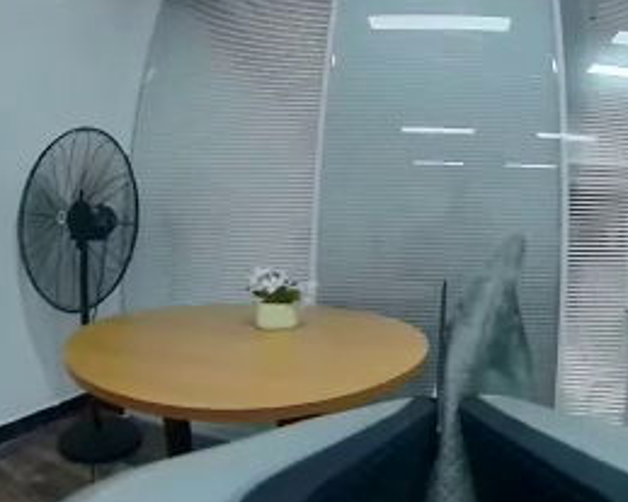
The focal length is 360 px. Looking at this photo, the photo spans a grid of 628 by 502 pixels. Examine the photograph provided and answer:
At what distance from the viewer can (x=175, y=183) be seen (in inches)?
76.01

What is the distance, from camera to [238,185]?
5.912 ft

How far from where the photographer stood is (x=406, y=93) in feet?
5.018

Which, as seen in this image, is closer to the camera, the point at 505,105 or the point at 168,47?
the point at 505,105

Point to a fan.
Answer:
(78, 226)

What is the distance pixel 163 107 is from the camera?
1968mm

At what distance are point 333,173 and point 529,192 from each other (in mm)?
882

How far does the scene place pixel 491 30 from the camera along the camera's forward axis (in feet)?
4.580

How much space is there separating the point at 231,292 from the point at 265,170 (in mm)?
592

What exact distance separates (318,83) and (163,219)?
104.1cm

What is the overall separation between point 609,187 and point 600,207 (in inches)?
4.19

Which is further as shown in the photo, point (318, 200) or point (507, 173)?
point (318, 200)

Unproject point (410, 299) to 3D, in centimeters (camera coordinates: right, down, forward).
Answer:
(40.7, 21.5, 154.2)

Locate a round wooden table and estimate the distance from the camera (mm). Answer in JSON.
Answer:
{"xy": [246, 352], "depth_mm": 928}

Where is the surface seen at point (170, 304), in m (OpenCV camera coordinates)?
(-0.739, 0.273, 1.956)

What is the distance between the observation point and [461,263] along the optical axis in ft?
4.803

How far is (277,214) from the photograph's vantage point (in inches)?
68.21

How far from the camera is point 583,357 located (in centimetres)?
128.8

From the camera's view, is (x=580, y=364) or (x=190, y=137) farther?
(x=190, y=137)
